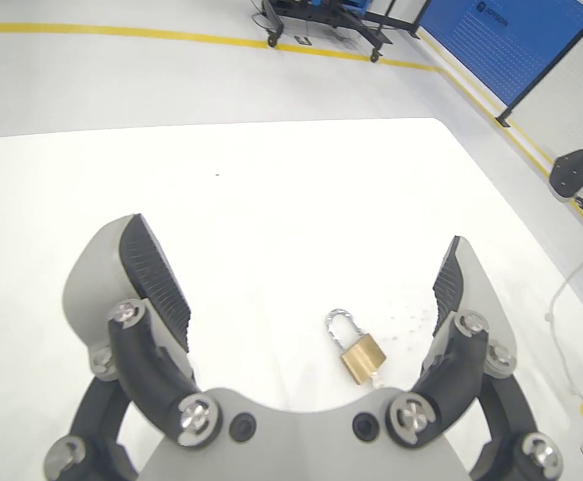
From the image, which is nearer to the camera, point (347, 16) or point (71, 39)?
point (71, 39)

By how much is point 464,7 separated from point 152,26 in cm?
264.1

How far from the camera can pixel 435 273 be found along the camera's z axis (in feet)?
1.364

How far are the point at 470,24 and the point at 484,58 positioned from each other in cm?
33.5

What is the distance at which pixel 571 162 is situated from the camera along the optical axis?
28.4cm

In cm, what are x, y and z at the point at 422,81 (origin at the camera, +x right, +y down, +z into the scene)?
(116.4, -141.5, 243.1)

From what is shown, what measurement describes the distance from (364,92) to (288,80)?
0.600m

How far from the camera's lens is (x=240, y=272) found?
32.6 cm

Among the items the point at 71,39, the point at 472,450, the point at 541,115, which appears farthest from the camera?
the point at 541,115

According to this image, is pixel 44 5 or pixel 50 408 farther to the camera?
pixel 44 5

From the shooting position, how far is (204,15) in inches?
75.67

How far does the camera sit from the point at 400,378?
12.74 inches

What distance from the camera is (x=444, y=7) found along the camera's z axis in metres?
2.488

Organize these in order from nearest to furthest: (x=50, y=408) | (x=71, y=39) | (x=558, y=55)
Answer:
(x=50, y=408)
(x=71, y=39)
(x=558, y=55)

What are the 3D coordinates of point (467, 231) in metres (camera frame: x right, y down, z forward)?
(0.309, -0.014, 0.489)

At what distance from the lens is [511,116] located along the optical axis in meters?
2.397

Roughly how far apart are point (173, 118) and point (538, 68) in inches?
110.91

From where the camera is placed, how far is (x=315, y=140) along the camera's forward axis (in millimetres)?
470

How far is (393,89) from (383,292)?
2334 mm

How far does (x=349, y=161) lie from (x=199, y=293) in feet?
1.024

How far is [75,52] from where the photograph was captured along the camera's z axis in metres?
1.407

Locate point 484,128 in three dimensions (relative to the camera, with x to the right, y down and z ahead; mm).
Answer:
(1671, -970, 2333)
